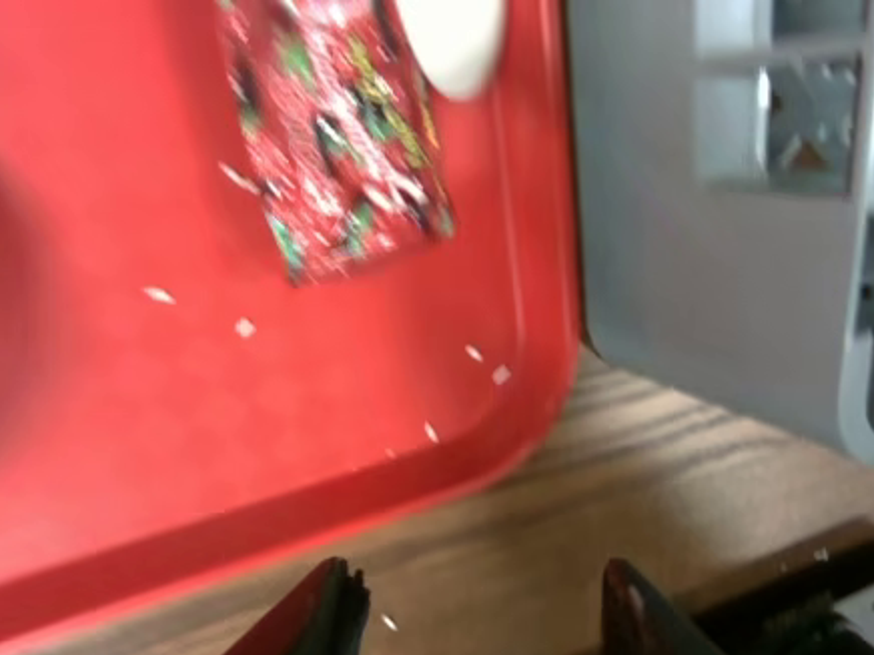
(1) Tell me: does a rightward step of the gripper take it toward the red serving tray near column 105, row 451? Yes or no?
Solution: no
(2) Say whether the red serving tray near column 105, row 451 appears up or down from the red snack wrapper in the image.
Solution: down
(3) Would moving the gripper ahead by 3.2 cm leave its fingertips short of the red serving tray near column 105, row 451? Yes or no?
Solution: yes
